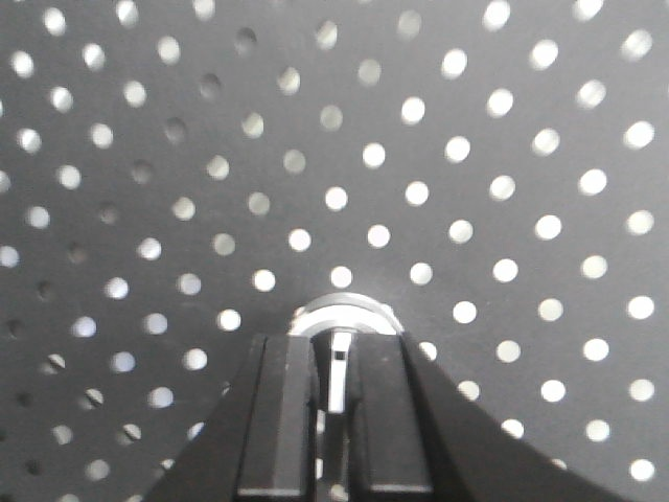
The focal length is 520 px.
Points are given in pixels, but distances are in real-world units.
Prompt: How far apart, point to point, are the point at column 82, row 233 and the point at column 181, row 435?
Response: 3 inches

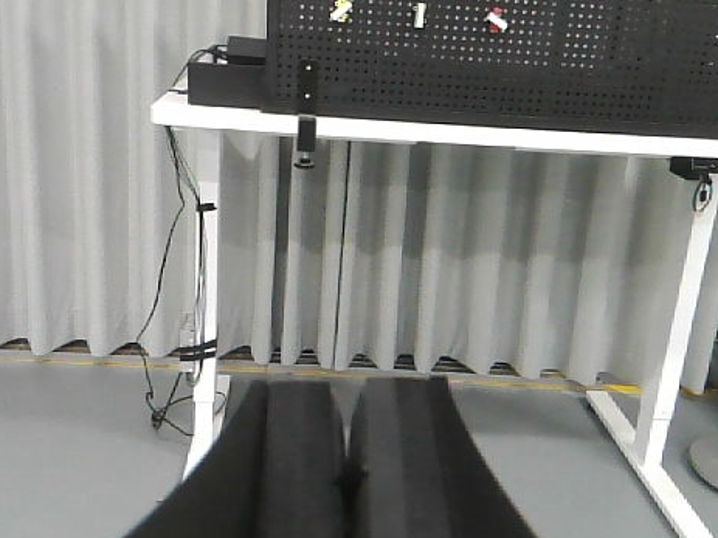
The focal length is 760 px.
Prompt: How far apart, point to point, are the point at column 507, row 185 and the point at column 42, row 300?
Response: 51 inches

